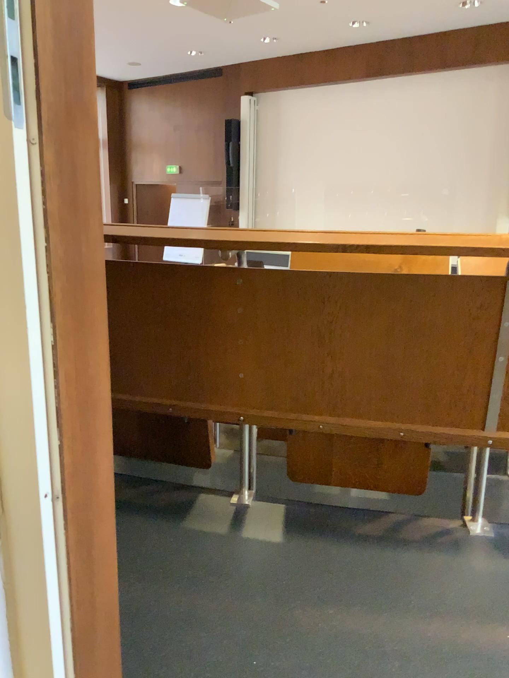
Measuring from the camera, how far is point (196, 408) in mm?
1634

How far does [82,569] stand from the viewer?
2.32ft

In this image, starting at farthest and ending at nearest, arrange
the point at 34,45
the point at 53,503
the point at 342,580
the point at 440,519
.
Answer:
the point at 440,519 > the point at 342,580 > the point at 53,503 > the point at 34,45

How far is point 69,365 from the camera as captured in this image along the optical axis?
2.10ft

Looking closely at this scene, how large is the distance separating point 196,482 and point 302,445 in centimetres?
63

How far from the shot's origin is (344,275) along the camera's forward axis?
1413mm

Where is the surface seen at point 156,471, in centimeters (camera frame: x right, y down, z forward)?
(-35, 50, 203)

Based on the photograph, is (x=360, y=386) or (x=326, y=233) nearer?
(x=326, y=233)

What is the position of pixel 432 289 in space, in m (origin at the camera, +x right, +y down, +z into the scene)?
(0.44, -0.10, 1.37)

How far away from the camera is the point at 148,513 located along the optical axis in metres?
1.55

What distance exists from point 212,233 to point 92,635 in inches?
35.9

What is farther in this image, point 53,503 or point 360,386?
point 360,386

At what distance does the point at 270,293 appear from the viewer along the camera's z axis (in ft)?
4.82

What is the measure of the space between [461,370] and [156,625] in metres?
0.92

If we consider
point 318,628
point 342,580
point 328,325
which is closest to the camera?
point 318,628

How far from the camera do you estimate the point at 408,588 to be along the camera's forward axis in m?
1.27

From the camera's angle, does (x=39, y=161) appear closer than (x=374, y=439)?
Yes

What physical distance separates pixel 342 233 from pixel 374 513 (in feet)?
2.68

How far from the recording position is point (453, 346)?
141 cm

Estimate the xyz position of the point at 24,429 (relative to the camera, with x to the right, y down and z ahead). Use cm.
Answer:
(-25, 10, 61)

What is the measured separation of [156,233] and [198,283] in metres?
0.17

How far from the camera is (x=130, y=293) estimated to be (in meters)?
1.58

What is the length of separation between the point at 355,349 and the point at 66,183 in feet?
3.29
